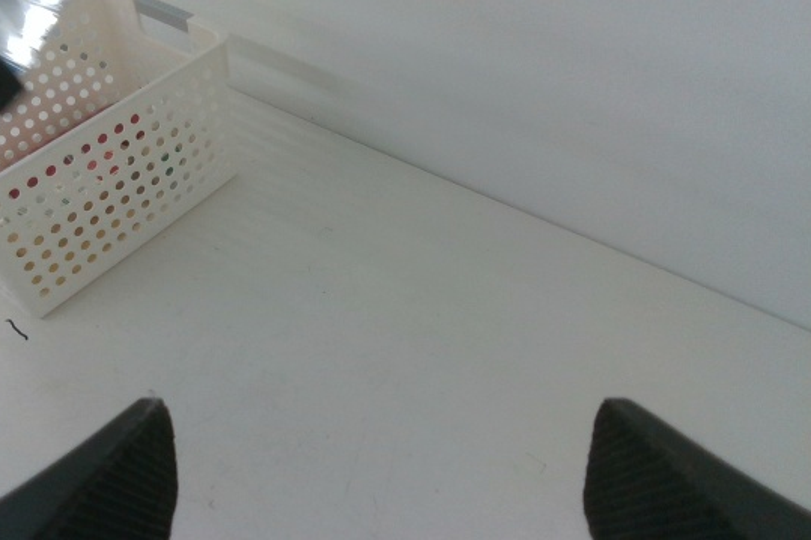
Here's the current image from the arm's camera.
1. Depth of the basket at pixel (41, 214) from the viewer?
49.4cm
2. Give me the side offset to the basket, measured from the fingertips.
22.7cm to the left
